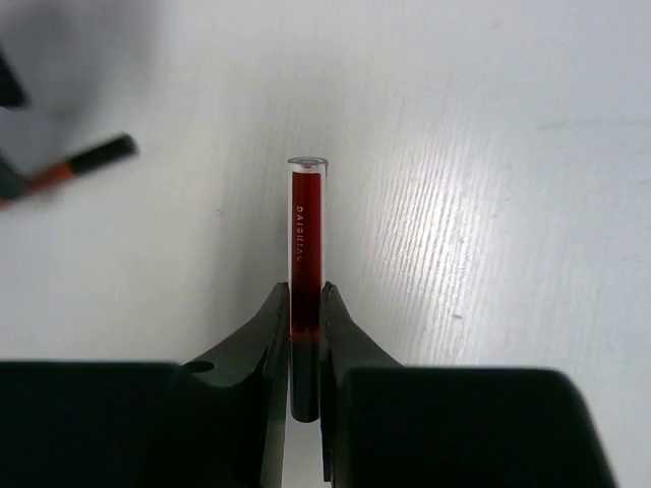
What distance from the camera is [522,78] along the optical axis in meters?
0.216

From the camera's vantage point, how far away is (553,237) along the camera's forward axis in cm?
21.9

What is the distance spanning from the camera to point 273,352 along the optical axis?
0.289ft

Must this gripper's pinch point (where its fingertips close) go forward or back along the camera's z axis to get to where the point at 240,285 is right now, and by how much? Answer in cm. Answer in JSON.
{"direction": "forward", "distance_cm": 8.6}

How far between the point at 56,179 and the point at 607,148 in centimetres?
31.4

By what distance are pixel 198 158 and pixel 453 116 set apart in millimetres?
148

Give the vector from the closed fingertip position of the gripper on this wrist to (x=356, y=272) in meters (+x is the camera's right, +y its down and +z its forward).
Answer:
(0.024, -0.003, 0.080)

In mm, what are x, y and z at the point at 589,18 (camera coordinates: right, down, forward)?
(142, -124, 212)

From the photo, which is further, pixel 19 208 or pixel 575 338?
pixel 19 208

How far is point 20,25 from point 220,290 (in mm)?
202

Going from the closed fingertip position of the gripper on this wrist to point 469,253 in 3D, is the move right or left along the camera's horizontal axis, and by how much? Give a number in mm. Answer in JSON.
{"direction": "right", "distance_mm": 87}

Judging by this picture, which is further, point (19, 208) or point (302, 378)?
point (19, 208)

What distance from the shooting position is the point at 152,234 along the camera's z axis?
239 millimetres

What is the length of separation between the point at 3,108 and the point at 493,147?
29.5 centimetres

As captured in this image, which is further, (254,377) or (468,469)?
(254,377)

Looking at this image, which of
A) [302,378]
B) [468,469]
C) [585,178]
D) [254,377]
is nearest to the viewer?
[468,469]

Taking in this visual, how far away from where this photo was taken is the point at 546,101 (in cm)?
21.6

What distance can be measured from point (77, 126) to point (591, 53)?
0.298 m

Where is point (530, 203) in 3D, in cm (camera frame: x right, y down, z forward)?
(11.3, -2.6, 21.9)

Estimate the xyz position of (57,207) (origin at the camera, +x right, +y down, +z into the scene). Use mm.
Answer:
(-166, -26, 244)

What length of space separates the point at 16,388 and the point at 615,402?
0.275 m

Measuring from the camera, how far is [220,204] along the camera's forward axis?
0.235 metres

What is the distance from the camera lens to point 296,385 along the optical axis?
0.445ft

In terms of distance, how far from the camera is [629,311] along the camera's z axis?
21.7 cm

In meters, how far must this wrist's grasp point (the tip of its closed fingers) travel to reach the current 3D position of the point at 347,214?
0.089

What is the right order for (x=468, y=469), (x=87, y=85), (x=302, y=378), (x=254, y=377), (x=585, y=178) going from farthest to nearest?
(x=87, y=85), (x=585, y=178), (x=302, y=378), (x=254, y=377), (x=468, y=469)

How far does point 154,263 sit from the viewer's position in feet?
0.787
